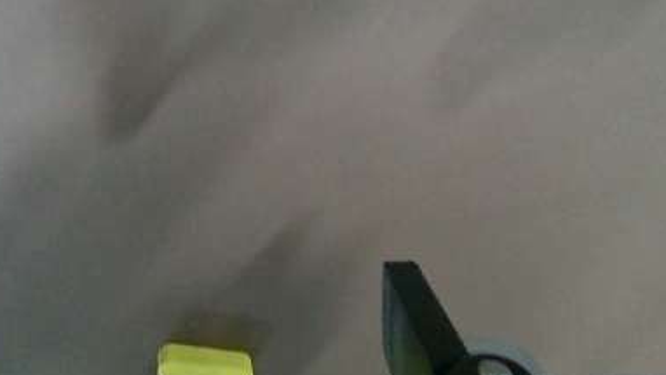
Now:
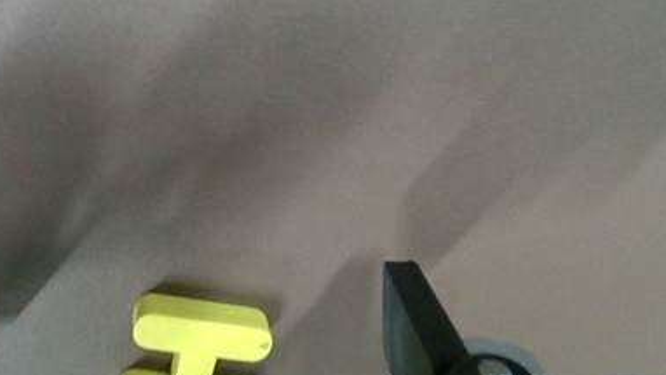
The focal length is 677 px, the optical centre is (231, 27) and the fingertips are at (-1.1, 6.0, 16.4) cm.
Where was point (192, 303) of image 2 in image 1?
[199, 351]
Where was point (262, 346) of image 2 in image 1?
out of view
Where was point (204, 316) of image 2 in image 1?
[208, 361]
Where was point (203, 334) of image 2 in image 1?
[206, 373]
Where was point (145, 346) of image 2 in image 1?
out of view
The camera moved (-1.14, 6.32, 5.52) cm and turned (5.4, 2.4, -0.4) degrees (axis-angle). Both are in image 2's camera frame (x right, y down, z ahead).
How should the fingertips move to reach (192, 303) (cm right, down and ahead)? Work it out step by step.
Match in image 1: (199, 351)
Lens distortion: small
With the camera's turn undone = (199, 351) rotated by (-5.4, -2.4, 0.4) degrees = (165, 434)
Disparity in y = 434 − 303 = 131 px
Pixels from centre = 434 − 27 = 407 px
Depth = (focal length × move down − pixels from centre × move ahead) / disparity = (677 × 6.32 − 407 × 5.52) / 131 = (4278.64 − 2246.64) / 131 = 2032 / 131 = 15.5 cm
Right of the camera = (x − centre x) × depth / focal length = (192 − 231) × 15.5 / 677 = -0.9 cm
Down from the camera = (y − centre y) × depth / focal length = (303 − 27) × 15.5 / 677 = 6.3 cm
Offset = (right, down, depth) − fingertips = (-0.9, 6.3, 15.5) − (-1.1, 6.0, 16.4) = (0.2, 0.3, -0.9) cm
Is that point where the fingertips would close? yes
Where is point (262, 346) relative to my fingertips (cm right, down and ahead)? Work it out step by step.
Match in image 1: out of view, so can't triangulate
Depth ≈ 15.0 cm
Right of the camera = (x − centre x) × depth / focal length = (262 − 231) × 15.0 / 677 = 0.7 cm
Down from the camera = (y − centre y) × depth / focal length = (346 − 27) × 15.0 / 677 = 7.1 cm
Offset = (right, down, depth) − fingertips = (0.7, 7.1, 15.0) − (-1.1, 6.0, 16.4) = (1.8, 1.1, -1.4) cm
Is that point where the fingertips would close? maybe
